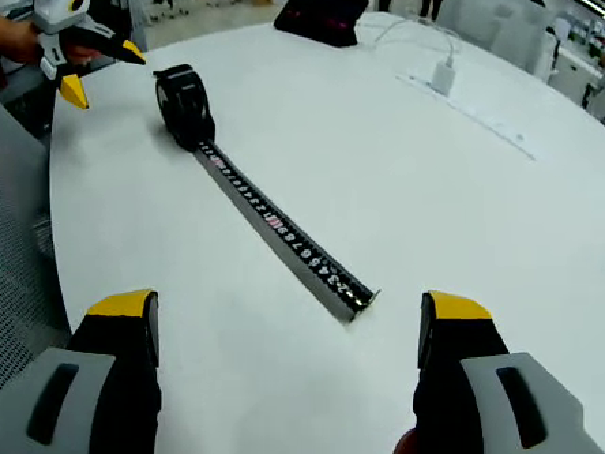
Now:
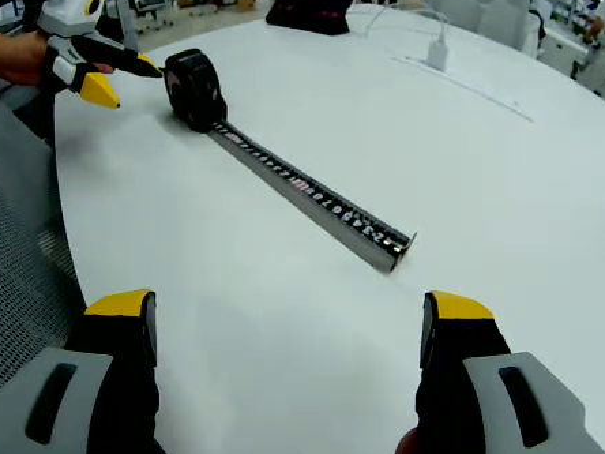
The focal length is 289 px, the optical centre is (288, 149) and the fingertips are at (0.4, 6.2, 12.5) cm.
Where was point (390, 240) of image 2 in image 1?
[354, 293]
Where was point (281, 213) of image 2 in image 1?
[252, 249]
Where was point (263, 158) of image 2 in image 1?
[243, 188]
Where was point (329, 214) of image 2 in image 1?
[297, 258]
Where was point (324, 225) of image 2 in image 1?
[293, 268]
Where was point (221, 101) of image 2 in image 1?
[210, 120]
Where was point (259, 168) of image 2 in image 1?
[238, 198]
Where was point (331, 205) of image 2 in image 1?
[301, 248]
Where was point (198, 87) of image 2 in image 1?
[185, 106]
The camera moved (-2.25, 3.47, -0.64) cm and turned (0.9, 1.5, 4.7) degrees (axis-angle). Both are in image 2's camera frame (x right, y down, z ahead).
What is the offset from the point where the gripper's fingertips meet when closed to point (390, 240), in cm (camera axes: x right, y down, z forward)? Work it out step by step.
Match in image 1: (354, 293)
Lens distortion: too large to triangulate
Estimated depth ≈ 18.4 cm
Right of the camera ≈ 7.1 cm
Down from the camera ≈ 6.3 cm
From the fingertips = (right, down, depth) - fingertips = (7.1, 6.3, 18.4) - (0.4, 6.2, 12.5) = (6.7, 0.1, 5.9) cm
Between the fingers? no
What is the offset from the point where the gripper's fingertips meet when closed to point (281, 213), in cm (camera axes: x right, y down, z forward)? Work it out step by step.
Match in image 1: (252, 249)
Lens distortion: too large to triangulate
Estimated depth ≈ 22.1 cm
Right of the camera = (x - centre x) · depth / focal length = (281 - 288) · 22.1 / 289 = -0.5 cm
Down from the camera = (y - centre y) · depth / focal length = (213 - 149) · 22.1 / 289 = 4.9 cm
From the fingertips = (right, down, depth) - fingertips = (-0.5, 4.9, 22.1) - (0.4, 6.2, 12.5) = (-0.9, -1.3, 9.6) cm
Between the fingers? no
